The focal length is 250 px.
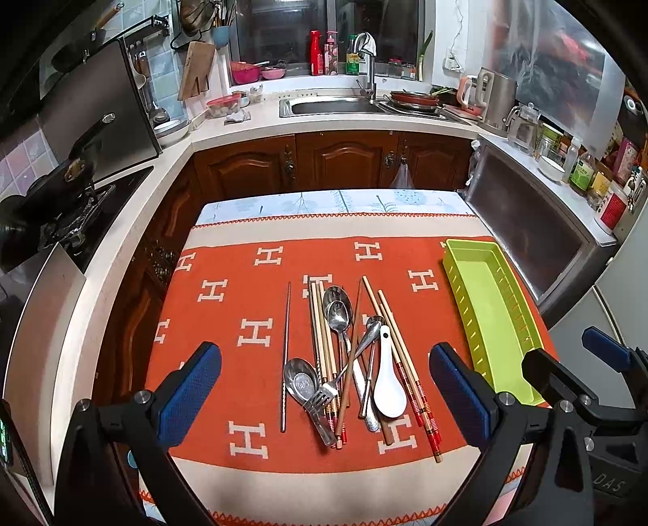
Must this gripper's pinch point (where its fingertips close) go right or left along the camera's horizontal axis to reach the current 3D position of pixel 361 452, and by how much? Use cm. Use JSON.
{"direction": "right", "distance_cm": 4.5}

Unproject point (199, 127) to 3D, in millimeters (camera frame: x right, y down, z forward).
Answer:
(-493, -587, 777)

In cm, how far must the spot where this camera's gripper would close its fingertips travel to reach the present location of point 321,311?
22.5

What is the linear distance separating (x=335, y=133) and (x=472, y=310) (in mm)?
694

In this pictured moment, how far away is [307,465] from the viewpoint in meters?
0.222

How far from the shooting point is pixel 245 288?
0.388m

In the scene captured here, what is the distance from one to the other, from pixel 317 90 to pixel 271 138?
617 millimetres

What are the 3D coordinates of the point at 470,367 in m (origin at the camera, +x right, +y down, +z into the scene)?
(0.208, 0.130, 0.287)

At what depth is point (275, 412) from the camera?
0.871 feet

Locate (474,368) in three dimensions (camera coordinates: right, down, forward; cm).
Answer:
(21.0, 13.0, 27.9)

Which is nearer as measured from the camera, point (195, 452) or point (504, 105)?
point (195, 452)

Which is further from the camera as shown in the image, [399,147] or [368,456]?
[399,147]

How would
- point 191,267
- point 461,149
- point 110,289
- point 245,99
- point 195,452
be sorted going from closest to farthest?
point 195,452
point 110,289
point 191,267
point 461,149
point 245,99

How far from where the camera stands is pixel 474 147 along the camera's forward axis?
76.0cm

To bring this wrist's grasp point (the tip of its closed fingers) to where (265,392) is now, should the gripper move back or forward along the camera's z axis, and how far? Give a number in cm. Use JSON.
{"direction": "forward", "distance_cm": 15.2}

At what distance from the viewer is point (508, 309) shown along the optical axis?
34.0cm

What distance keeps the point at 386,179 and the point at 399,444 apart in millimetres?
882

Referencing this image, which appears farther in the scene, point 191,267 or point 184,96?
point 184,96

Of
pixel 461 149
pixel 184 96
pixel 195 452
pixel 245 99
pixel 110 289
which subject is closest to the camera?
pixel 195 452

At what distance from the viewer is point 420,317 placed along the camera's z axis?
347mm

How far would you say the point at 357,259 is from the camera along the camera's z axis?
16.69 inches

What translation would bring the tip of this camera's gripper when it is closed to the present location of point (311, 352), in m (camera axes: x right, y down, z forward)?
(-0.015, 0.068, 0.188)

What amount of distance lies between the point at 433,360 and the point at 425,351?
235mm

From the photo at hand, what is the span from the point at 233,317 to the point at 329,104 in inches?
40.16

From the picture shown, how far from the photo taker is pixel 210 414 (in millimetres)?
258

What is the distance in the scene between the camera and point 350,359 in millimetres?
302

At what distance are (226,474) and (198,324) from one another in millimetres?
224
